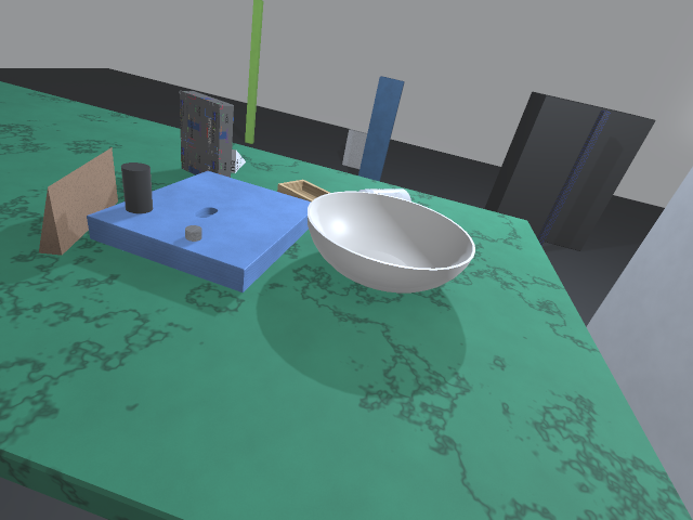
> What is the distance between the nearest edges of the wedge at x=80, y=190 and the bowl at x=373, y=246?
about 234 mm
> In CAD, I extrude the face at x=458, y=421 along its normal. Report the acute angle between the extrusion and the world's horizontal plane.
about 90°
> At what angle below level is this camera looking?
about 29°
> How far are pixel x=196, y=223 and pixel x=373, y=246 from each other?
about 222 mm
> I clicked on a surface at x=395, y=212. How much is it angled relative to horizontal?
about 66°
